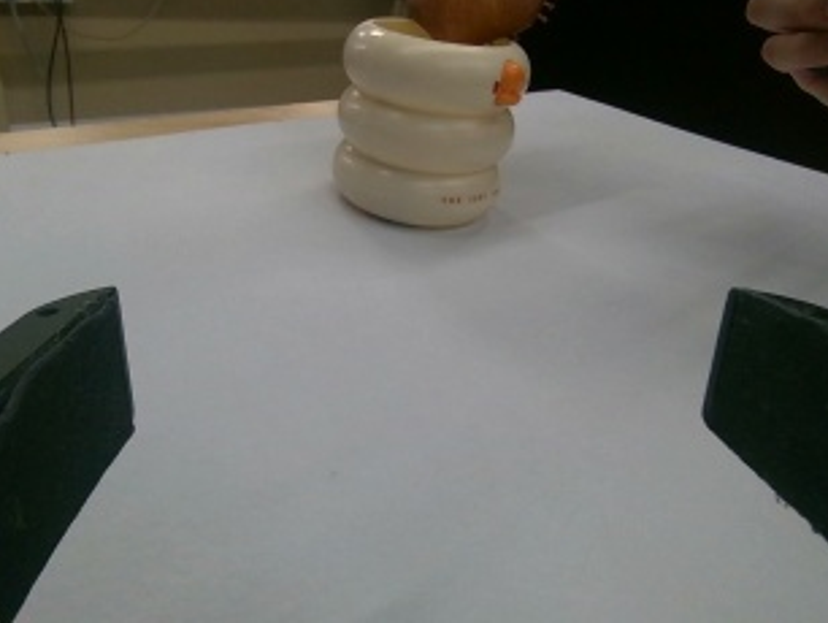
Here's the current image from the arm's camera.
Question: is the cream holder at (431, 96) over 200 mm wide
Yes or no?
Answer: no

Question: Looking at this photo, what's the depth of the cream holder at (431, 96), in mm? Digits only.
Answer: 297

